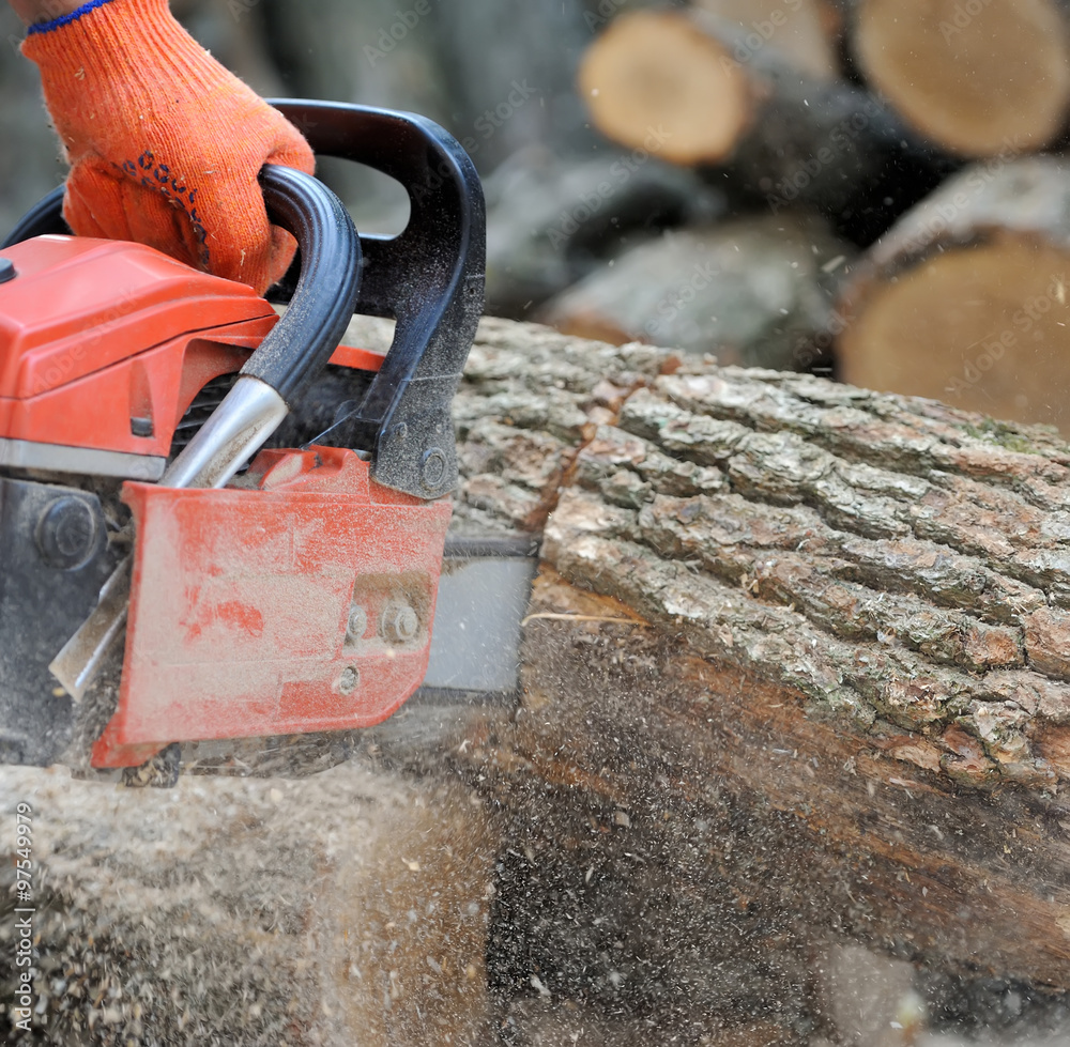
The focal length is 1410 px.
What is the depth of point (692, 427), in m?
0.805
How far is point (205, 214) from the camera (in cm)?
60.7
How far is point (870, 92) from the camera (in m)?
1.071
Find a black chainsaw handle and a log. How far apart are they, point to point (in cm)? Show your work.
Black chainsaw handle: at (413, 287), depth ≈ 67.5 cm
Log: at (752, 118), depth ≈ 115.0 cm
Gap in the image plane ≈ 32.0 cm
Depth gap = 115.0 - 67.5 = 47.5 cm
Straight-line distance = sqrt(gap in the image plane^2 + depth gap^2) = sqrt(32.0^2 + 47.5^2) = 57.3 cm
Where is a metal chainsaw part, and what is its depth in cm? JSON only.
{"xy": [250, 389], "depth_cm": 57.1}
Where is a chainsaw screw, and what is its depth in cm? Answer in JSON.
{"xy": [66, 534], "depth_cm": 54.8}
